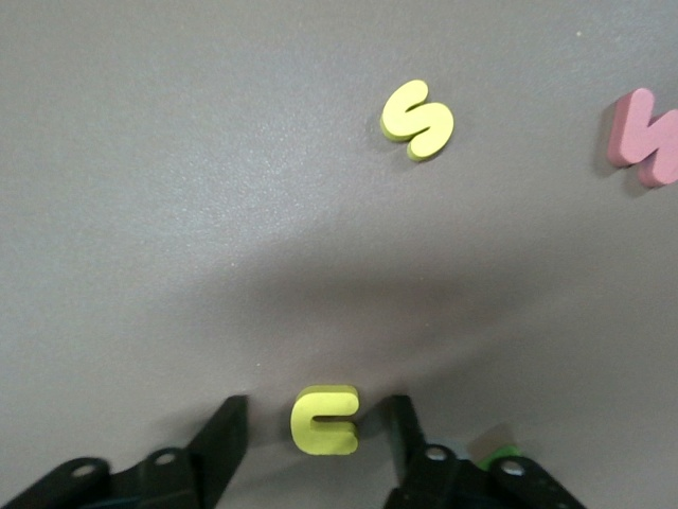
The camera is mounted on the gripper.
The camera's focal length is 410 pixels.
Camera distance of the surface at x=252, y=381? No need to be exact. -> 15 cm
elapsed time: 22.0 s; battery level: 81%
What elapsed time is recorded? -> 22.0 s
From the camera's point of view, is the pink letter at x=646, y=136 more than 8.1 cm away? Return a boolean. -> true
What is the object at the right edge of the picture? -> It is a pink letter-shaped piece, partly cut off by the edge of the picture.
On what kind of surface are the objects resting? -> The objects are resting on a plain, smooth grey surface.
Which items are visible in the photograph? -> Two yellow letters, a pink letter, part of a green object and black gripper fingers.
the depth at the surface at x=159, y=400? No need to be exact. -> 15 cm
